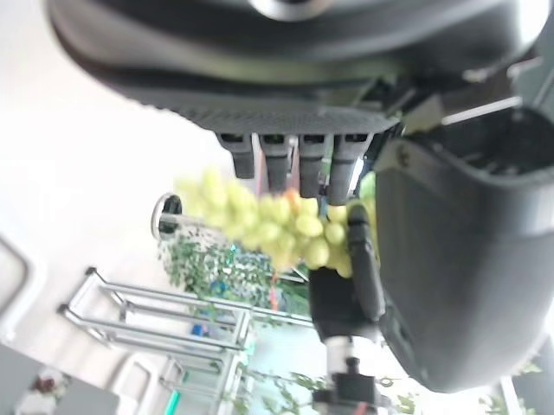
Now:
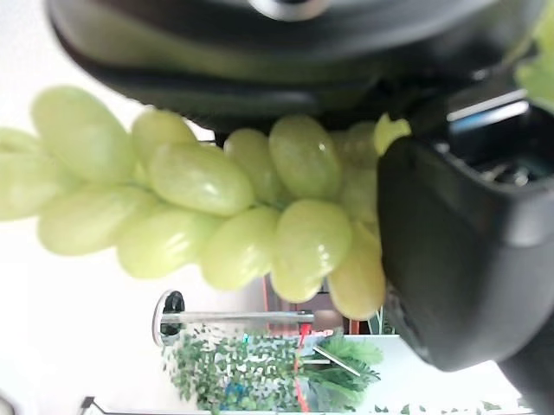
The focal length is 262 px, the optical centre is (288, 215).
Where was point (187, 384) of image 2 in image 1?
[178, 274]
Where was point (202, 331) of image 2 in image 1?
[196, 235]
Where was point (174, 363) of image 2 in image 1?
[168, 255]
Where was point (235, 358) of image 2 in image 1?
[222, 261]
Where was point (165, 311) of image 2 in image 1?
[164, 211]
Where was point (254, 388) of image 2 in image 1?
[235, 288]
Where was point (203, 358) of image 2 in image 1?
[194, 256]
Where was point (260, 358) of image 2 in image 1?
[244, 265]
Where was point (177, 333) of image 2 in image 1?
[173, 232]
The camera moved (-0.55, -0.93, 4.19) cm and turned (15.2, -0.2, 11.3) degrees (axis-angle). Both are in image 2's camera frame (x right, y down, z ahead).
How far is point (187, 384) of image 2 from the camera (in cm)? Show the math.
Same point in image 1: (178, 274)
Lens distortion: small
Without the rotation = (178, 274) rotated by (-15.2, 0.2, -11.3) degrees = (189, 377)
Parallax in y = 377 - 384 = -7 px, too small to triangulate
Depth: about 146.6 cm
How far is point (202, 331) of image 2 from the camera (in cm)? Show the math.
Same point in image 1: (196, 235)
Lens distortion: small
Without the rotation = (196, 235) rotated by (-15.2, 0.2, -11.3) degrees = (204, 327)
Parallax in y = 327 - 331 = -4 px, too small to triangulate
Depth: about 136.1 cm
